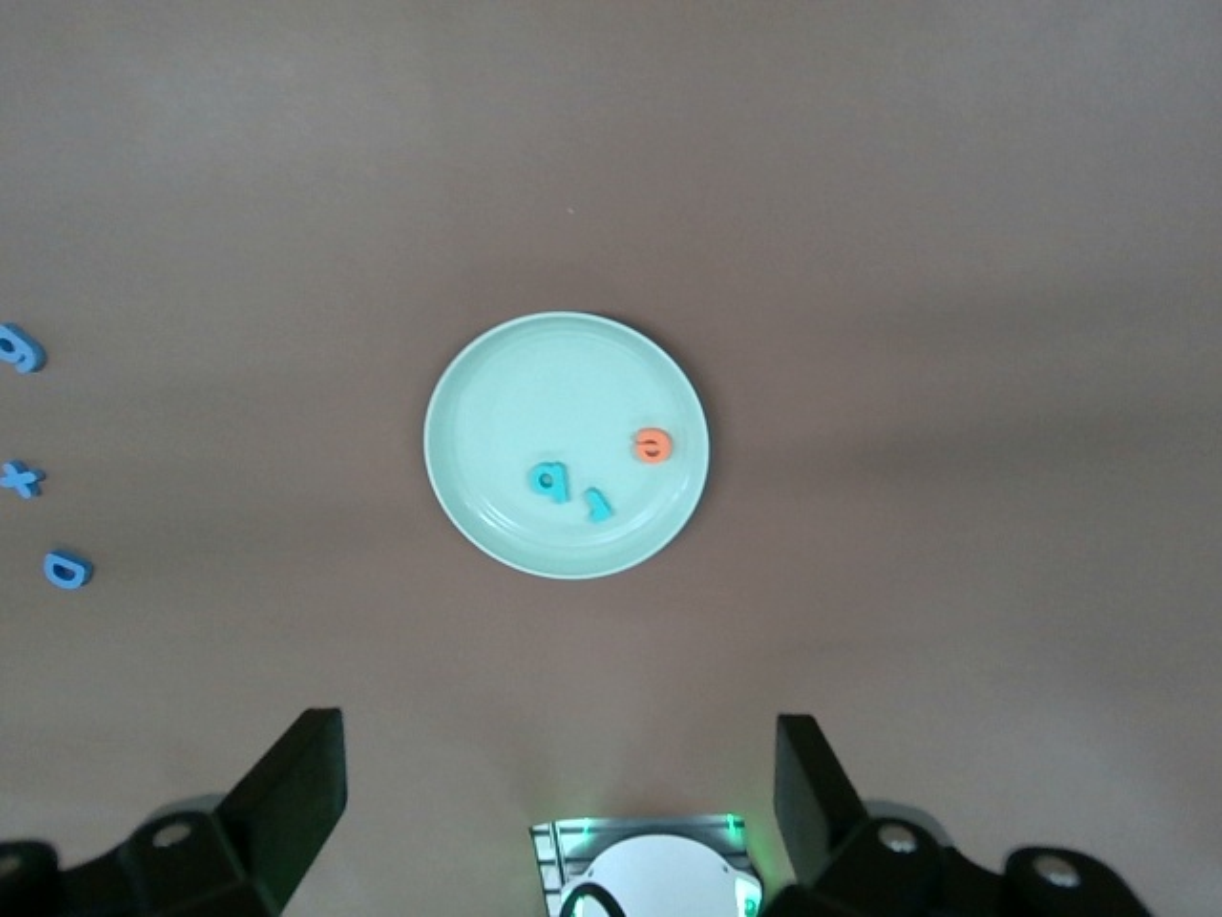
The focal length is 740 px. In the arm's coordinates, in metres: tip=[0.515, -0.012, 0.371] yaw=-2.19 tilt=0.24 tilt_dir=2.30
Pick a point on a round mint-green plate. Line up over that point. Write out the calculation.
Round mint-green plate: pixel (554, 390)
Going straight down, the gripper lands at: (622, 364)
Gap right in the picture ≈ -0.047 m
Gap up in the picture ≈ -0.019 m
Picture right, in the arm's axes = (cos(yaw), sin(yaw)) = (cos(-2.19), sin(-2.19)) = (-0.580, -0.814)
Picture up, in the arm's axes = (-sin(yaw), cos(yaw)) = (0.814, -0.580)
Move = gap right · picture right + gap up · picture up = -0.047 · (-0.580, -0.814) + (-0.019) · (0.814, -0.580) = (0.012, 0.049) m
New position = tip + move = (0.515, -0.012) + (0.012, 0.049) = (0.527, 0.037) m
Distance to move = √(0.012² + 0.049²) = 0.050 m
Already lined up (within 0.02 m)? 0.050 ≥ 0.02, so no
